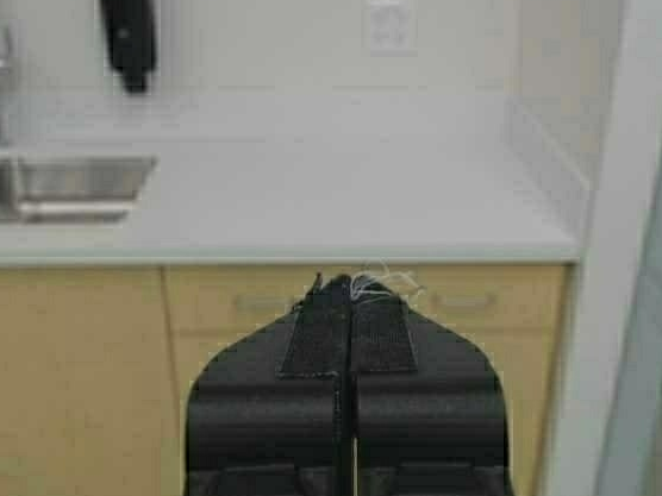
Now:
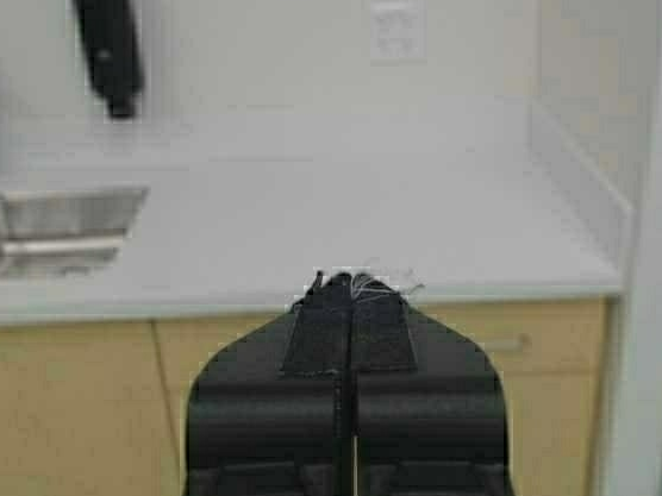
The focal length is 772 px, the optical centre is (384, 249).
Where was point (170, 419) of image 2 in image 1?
[172, 359]
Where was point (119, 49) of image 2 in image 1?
[138, 30]
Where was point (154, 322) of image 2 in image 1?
[163, 270]
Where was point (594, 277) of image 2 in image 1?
[554, 245]
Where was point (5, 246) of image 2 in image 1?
[21, 206]
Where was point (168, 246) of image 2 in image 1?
[177, 205]
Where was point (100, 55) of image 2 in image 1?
[119, 34]
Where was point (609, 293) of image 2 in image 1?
[566, 259]
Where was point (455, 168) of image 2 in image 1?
[437, 152]
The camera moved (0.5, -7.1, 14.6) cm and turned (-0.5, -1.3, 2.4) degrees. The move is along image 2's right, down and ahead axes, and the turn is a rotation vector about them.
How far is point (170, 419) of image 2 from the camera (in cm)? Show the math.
Same point in image 1: (172, 359)
Lens distortion: small
Without the rotation = (172, 359) rotated by (0.5, 1.3, -2.4) degrees = (196, 360)
Disparity in y = 360 − 419 = -59 px
Pixels from centre = 360 − 249 = 111 px
Depth = (focal length × move down − pixels from centre × move ahead) / disparity = (772 × (-7.1) − 111 × 14.6) / (-59) = (-5481.2 − 1620.6) / (-59) = -7101.8 / (-59) = 120.4 cm
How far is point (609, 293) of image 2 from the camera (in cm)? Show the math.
Same point in image 1: (566, 259)
Lens distortion: small
Without the rotation = (566, 259) rotated by (0.5, 1.3, -2.4) degrees = (585, 244)
Disparity in y = 244 − 293 = -49 px
Pixels from centre = 244 − 249 = -5 px
Depth = (focal length × move down − pixels from centre × move ahead) / disparity = (772 × (-7.1) − (-5) × 14.6) / (-49) = (-5481.2 − (-73)) / (-49) = -5408.2 / (-49) = 110.4 cm
